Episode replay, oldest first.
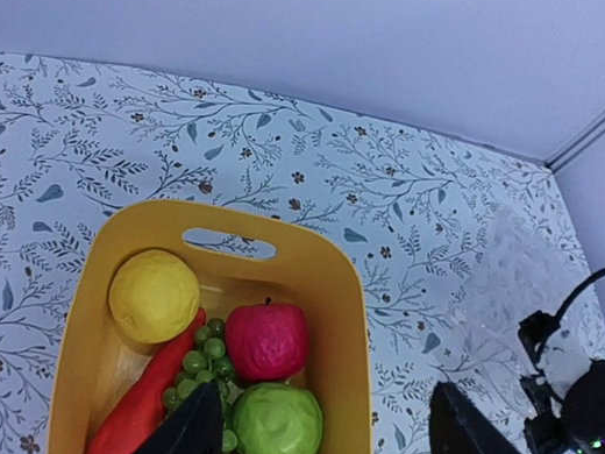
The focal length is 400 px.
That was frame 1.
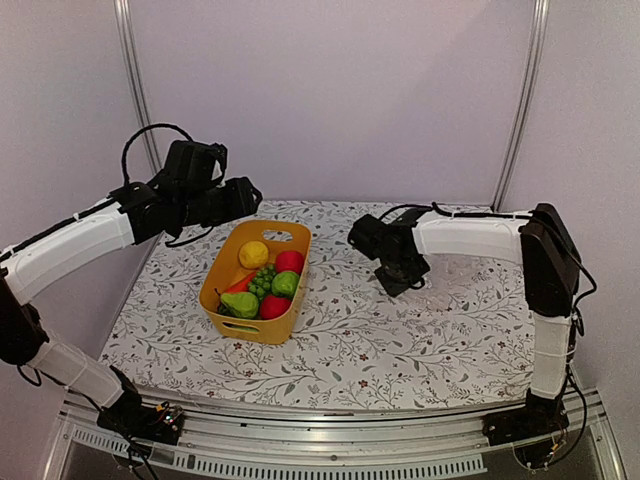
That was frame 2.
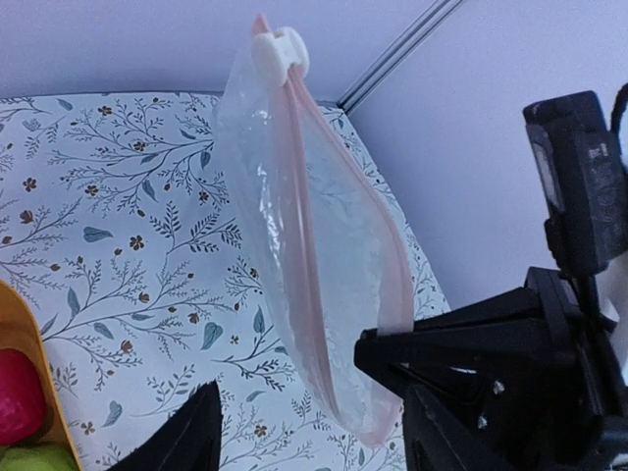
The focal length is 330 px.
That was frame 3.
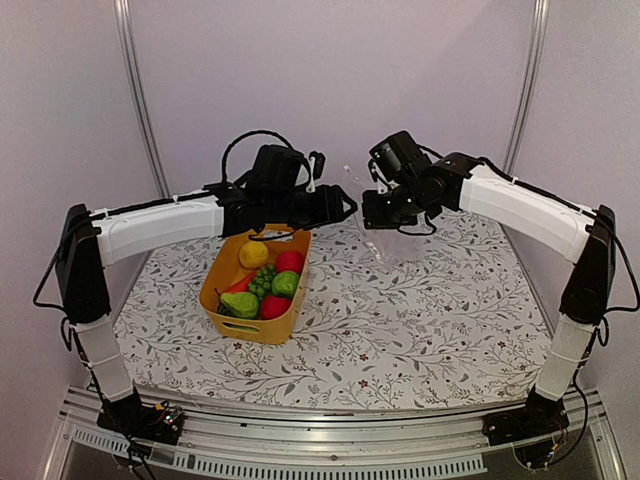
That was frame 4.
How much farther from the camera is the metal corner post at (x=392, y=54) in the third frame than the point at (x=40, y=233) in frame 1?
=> 282mm
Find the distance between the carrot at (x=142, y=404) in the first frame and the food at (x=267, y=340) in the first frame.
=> 115mm
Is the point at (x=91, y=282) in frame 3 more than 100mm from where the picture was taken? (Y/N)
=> Y
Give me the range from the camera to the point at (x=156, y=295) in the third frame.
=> 310mm
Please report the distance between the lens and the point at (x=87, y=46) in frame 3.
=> 307mm
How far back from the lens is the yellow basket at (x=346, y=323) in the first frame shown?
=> 314mm
